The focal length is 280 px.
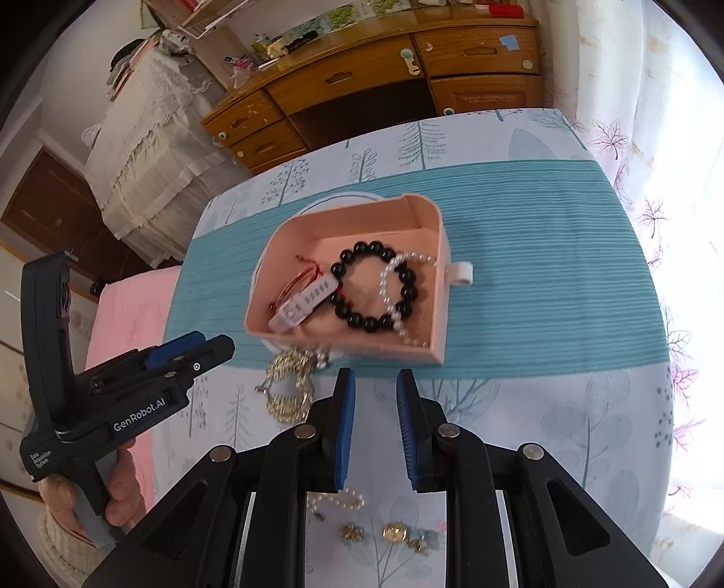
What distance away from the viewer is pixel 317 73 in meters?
0.612

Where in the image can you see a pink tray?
(441, 290)

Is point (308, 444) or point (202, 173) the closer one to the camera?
point (308, 444)

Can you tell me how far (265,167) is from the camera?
3.422ft

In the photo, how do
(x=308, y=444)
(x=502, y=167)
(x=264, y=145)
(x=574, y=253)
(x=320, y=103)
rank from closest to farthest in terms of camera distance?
(x=308, y=444)
(x=574, y=253)
(x=502, y=167)
(x=320, y=103)
(x=264, y=145)

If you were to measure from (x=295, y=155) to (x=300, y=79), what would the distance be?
36.0 cm

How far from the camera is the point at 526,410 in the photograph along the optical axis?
0.189m

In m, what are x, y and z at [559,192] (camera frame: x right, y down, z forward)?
(0.199, -0.129, 0.236)

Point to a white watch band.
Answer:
(303, 305)

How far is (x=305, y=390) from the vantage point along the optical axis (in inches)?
10.35

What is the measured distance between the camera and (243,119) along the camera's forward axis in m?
0.781

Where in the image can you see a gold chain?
(290, 385)

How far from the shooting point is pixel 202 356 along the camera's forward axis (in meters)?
0.157

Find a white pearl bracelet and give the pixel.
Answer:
(394,290)

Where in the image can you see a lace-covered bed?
[150,149]

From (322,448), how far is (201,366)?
121 millimetres

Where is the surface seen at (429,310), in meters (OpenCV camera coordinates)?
(0.048, -0.001, 0.243)

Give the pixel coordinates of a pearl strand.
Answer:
(337,500)

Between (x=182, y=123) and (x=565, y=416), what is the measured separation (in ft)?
4.840

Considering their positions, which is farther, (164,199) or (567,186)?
(164,199)

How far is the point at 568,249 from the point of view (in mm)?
216

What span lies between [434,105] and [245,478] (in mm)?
945

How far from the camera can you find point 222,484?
56mm
